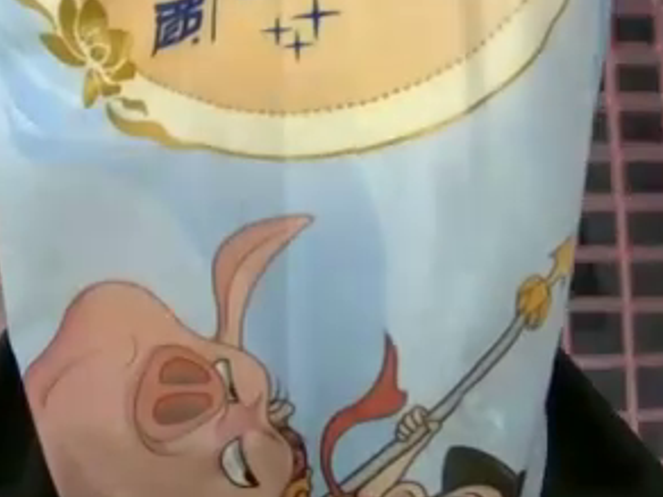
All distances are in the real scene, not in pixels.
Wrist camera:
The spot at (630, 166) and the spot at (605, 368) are 78 millimeters apart.
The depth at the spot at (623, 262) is 306 millimeters.
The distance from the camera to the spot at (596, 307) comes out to 303 millimeters.
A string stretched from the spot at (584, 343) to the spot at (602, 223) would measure 47 millimeters.
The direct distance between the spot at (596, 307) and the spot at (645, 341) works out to 24 millimeters.
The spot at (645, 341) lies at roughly 307 millimeters from the camera.
